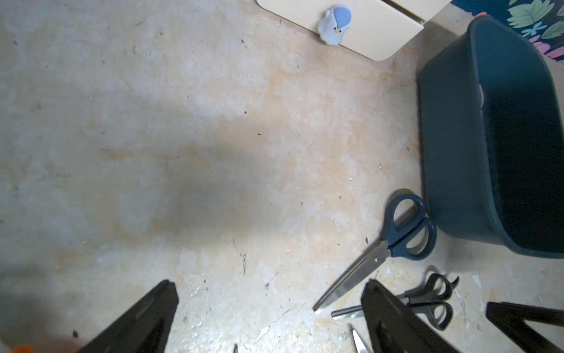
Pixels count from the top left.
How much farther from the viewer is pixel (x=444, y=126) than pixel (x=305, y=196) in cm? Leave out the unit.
2.9

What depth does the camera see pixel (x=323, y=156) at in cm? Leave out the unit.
20.3

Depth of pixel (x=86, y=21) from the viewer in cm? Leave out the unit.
15.4

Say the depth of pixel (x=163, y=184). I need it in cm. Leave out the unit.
15.3

